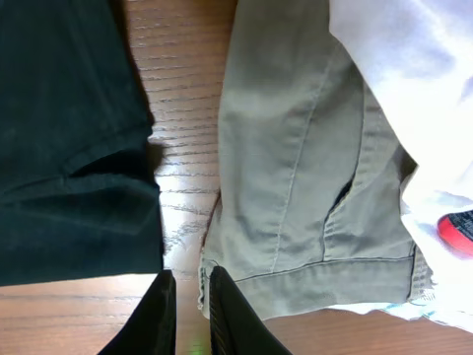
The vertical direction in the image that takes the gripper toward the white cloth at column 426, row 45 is up.
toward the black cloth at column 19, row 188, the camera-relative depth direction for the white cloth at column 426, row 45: farther
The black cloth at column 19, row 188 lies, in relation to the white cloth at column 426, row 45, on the left side of it in the image.
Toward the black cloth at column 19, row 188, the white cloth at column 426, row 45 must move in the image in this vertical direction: down.
